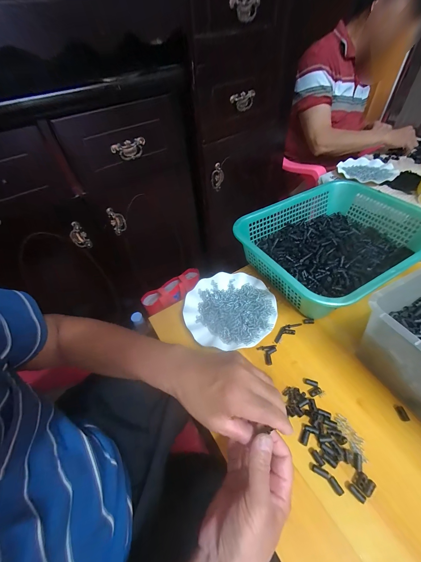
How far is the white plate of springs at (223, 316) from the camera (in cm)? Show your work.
Opposite edges: (182, 312), (277, 312)
Real size ≈ 19.7 cm
Size in the image = 277 - 182 = 95 px
Focal length ≈ 230 px
Distance = focal length · real size / size in the image = 230 · 19.7 / 95 = 47.7 cm
